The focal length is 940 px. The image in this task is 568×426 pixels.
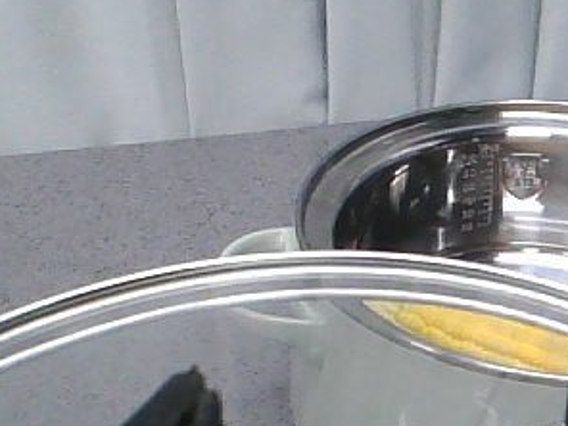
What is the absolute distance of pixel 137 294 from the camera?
0.20 m

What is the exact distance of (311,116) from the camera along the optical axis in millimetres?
806

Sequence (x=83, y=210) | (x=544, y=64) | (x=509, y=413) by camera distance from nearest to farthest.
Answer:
(x=509, y=413) → (x=83, y=210) → (x=544, y=64)

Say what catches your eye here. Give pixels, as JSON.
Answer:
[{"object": "glass lid", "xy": [25, 340]}]

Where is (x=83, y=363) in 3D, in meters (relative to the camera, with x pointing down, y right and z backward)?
(0.086, -0.113, -0.555)

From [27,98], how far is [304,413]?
0.41 meters

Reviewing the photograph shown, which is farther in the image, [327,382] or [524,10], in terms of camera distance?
[524,10]

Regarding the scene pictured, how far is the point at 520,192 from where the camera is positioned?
519 millimetres

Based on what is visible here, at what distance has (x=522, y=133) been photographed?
50.7cm

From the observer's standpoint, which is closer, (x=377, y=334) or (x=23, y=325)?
(x=23, y=325)

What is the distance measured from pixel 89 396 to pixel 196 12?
0.33m

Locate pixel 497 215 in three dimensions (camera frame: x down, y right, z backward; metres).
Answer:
(0.001, 0.121, -0.523)

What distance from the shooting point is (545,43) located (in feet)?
2.66

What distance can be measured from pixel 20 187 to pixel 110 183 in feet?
0.21

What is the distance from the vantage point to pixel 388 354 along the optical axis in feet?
1.24

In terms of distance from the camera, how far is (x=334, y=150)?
0.47 meters

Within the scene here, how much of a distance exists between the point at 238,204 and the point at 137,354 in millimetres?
177

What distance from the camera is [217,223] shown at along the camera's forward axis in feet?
2.24
